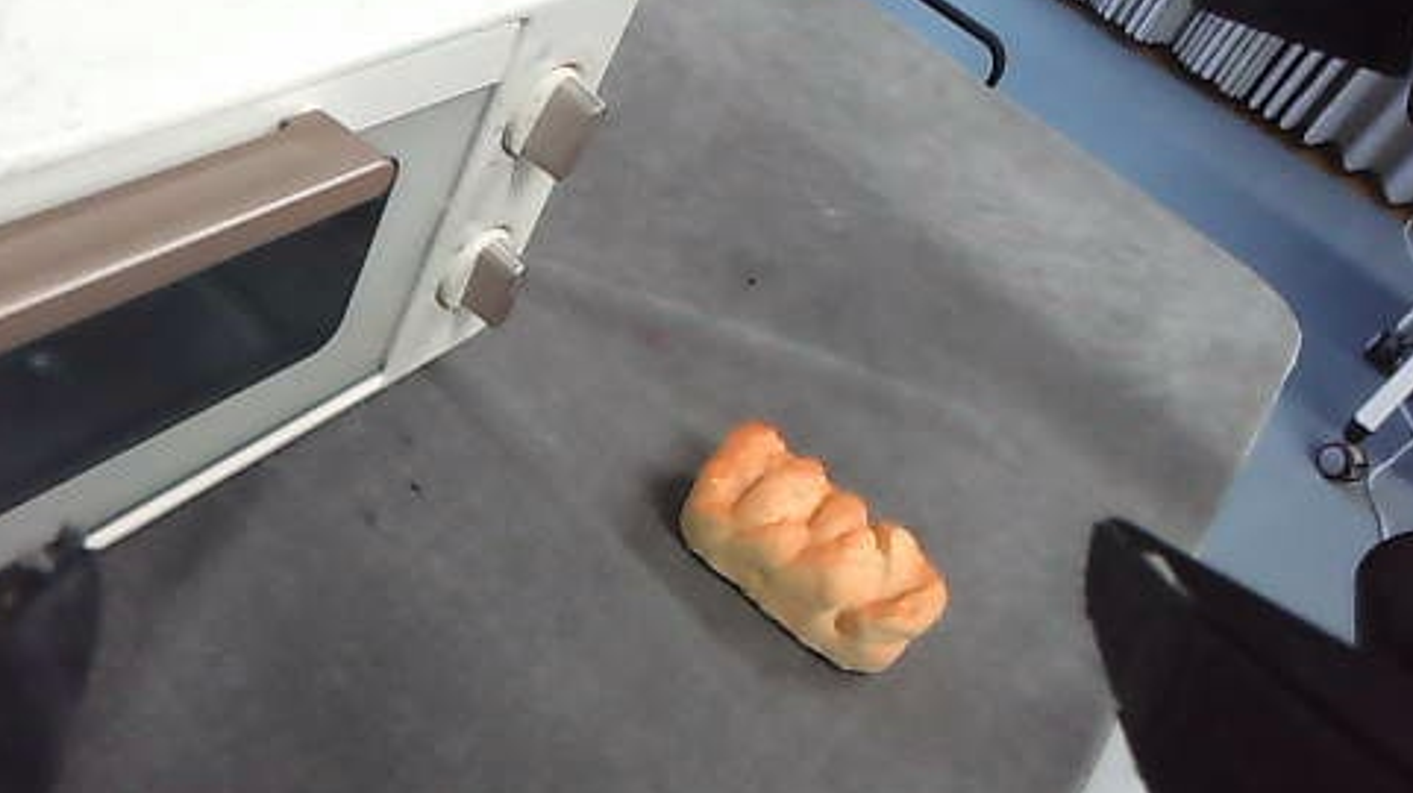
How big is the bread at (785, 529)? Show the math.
Actual span ≈ 10.2 cm
Edges: (705, 464), (916, 637)
Span in the image = √((916 − 705)² + (637 − 464)²) = 273 px
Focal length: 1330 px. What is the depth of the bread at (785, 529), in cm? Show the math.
Depth = focal length × actual span ÷ span in the image = 1330 × 10.2 ÷ 273 = 49.7 cm
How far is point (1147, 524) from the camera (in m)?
0.67
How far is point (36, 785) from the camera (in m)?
0.11
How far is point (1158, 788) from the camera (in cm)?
10.4
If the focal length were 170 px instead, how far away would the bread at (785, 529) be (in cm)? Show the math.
Depth = focal length × actual span ÷ span in the image = 170 × 10.2 ÷ 273 = 6.4 cm
